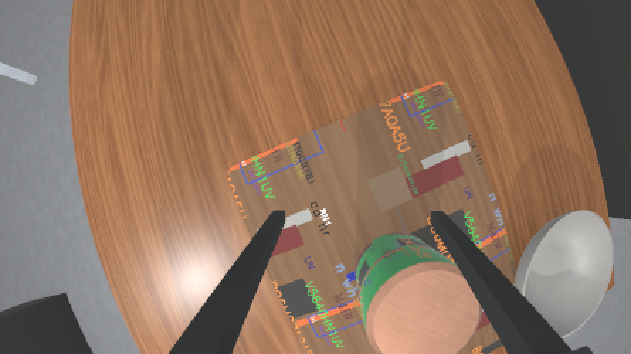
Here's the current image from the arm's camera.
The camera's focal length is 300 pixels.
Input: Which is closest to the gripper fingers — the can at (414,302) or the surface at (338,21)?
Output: The can at (414,302).
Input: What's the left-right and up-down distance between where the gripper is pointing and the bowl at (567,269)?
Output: Right by 0.250m / down by 0.106m.
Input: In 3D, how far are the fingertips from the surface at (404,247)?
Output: Around 0.052m.
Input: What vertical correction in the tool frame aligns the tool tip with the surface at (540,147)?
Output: Up by 0.025m.
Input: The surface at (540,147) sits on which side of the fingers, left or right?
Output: Right.
